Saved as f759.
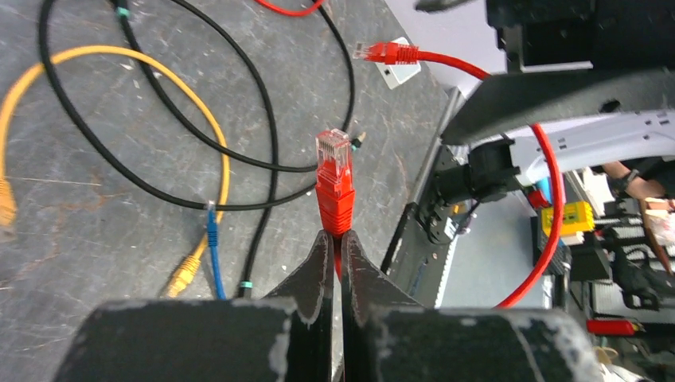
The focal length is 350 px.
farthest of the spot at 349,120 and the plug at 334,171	the spot at 349,120
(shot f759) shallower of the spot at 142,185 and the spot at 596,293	the spot at 142,185
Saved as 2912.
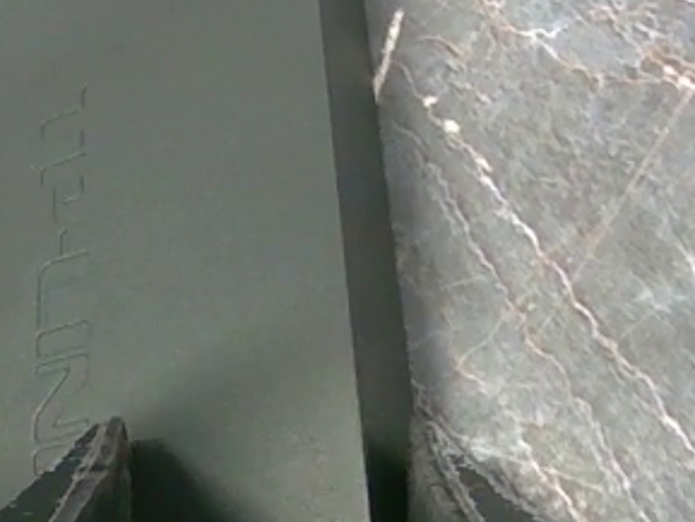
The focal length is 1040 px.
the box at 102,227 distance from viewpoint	16.8 cm
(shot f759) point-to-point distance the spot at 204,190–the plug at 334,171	25.7 cm
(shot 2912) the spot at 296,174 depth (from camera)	15.7 cm
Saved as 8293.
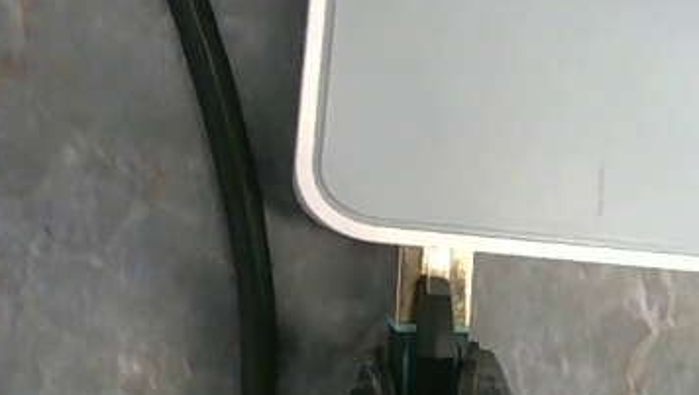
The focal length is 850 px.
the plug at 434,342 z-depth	12.4 cm
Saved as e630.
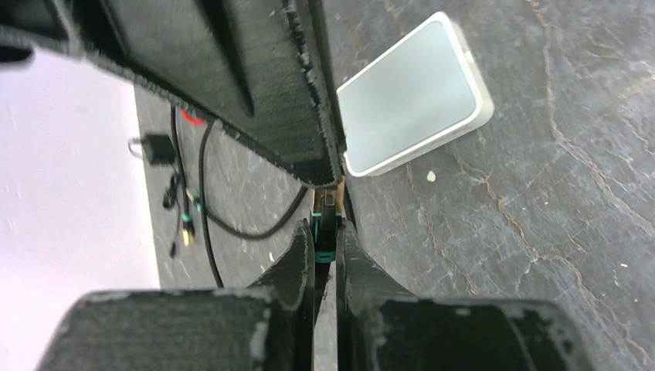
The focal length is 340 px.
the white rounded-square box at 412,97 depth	21.0 cm
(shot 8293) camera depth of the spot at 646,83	12.5 cm
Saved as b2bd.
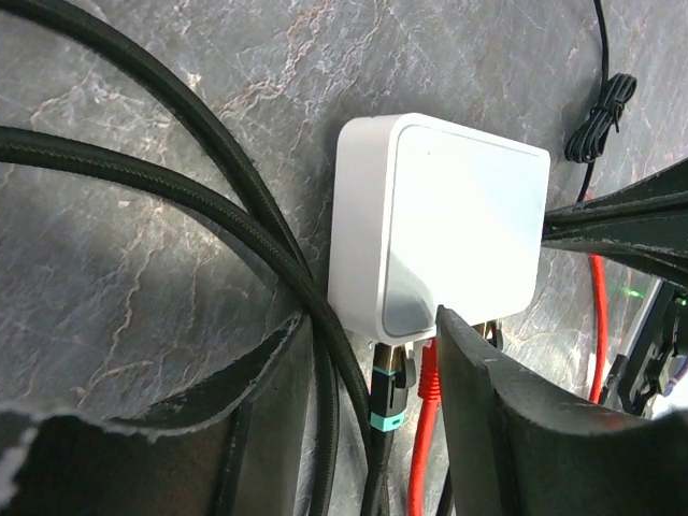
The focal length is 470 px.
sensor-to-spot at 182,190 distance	12.0 cm
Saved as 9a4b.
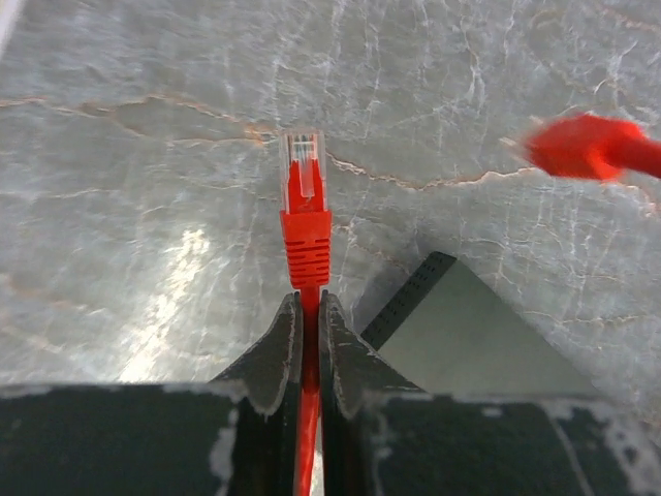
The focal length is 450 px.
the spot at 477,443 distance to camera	3.2 cm
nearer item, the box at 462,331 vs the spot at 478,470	the spot at 478,470
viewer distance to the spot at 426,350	18.6 cm
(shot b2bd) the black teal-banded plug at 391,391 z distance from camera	15.2 cm
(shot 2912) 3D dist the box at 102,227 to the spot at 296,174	3.5 cm
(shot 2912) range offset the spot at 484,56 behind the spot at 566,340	2.6 cm
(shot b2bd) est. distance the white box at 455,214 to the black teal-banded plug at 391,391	6.2 cm
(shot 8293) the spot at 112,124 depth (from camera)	14.5 cm
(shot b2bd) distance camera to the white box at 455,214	15.0 cm
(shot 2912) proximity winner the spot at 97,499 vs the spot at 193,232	the spot at 97,499
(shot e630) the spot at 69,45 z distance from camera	8.7 cm
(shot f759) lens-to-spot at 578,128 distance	46.8 cm
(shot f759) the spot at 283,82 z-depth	44.4 cm
